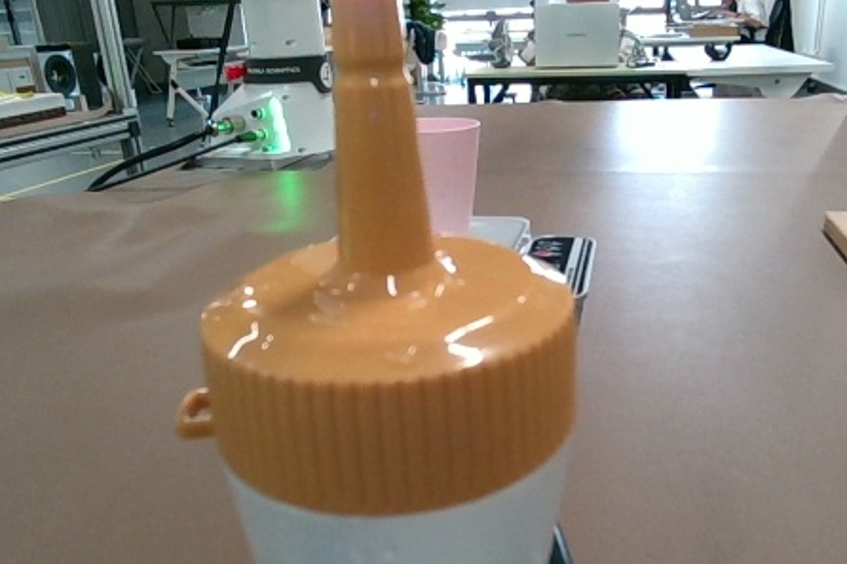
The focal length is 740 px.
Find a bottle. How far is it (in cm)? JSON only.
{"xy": [392, 492], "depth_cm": 8.9}
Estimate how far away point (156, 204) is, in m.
0.853
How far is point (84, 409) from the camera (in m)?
0.399
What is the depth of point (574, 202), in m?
0.806
